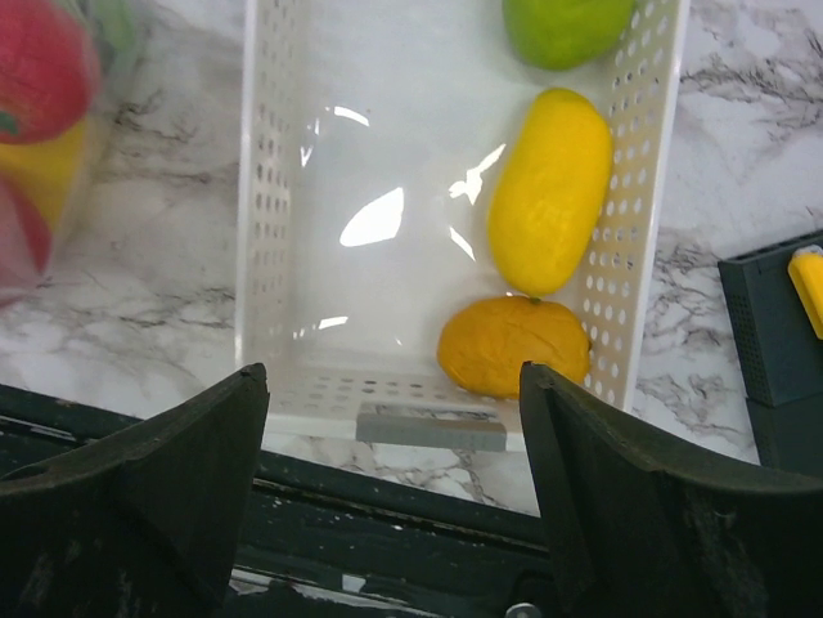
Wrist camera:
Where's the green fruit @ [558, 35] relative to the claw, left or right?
right
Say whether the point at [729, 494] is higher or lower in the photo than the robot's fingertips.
lower
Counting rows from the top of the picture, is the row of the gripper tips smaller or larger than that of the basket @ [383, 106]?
larger
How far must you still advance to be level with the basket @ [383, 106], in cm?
22.5 centimeters
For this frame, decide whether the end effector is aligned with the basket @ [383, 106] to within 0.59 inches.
no
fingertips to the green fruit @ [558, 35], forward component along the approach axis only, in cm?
19.7 centimeters
